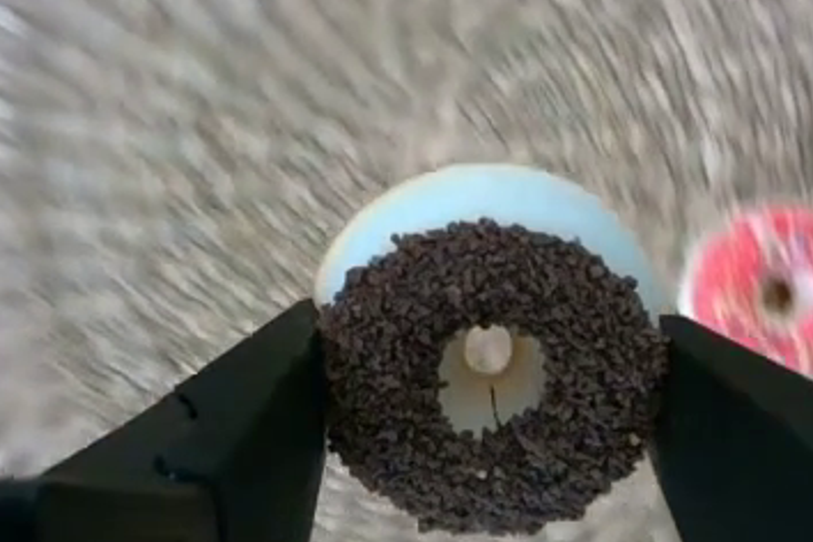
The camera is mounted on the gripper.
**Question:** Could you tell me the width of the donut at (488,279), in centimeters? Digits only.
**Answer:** 4

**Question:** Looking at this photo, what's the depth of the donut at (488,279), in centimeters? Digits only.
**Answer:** 9

